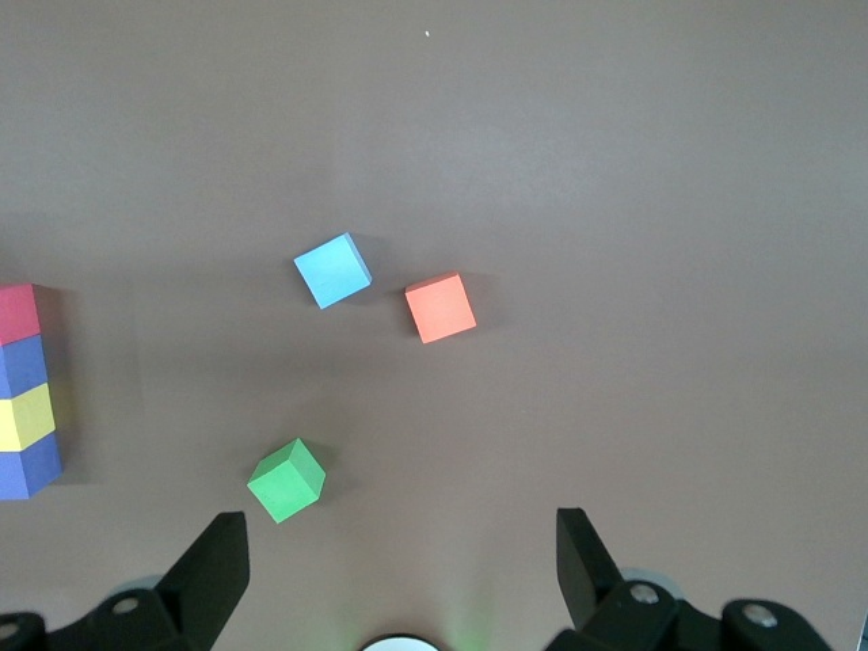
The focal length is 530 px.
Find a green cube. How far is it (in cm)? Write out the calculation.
Pixel: (288, 478)
Edges: (261, 501), (315, 460)
Size in pixels = √((315 - 261)² + (501 - 460)²) = 68 px
Real size ≈ 7.7 cm
Distance from the camera = focal length · real size / size in pixels = 530 · 7.7 / 68 = 60.0 cm
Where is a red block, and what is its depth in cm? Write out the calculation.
Pixel: (19, 324)
Edges: (20, 285), (20, 339)
Size in pixels = 339 - 285 = 54 px
Real size ≈ 6.1 cm
Distance from the camera = focal length · real size / size in pixels = 530 · 6.1 / 54 = 59.9 cm
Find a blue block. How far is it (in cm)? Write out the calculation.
Pixel: (332, 270)
Edges: (308, 284), (361, 257)
Size in pixels = √((361 - 308)² + (284 - 257)²) = 59 px
Real size ≈ 6.4 cm
Distance from the camera = focal length · real size / size in pixels = 530 · 6.4 / 59 = 57.5 cm
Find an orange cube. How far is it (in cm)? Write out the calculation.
Pixel: (438, 301)
Edges: (431, 280), (449, 335)
Size in pixels = √((449 - 431)² + (335 - 280)²) = 58 px
Real size ≈ 6.4 cm
Distance from the camera = focal length · real size / size in pixels = 530 · 6.4 / 58 = 58.5 cm
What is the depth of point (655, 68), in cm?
58.2
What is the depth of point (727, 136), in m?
0.601
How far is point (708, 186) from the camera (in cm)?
61.3
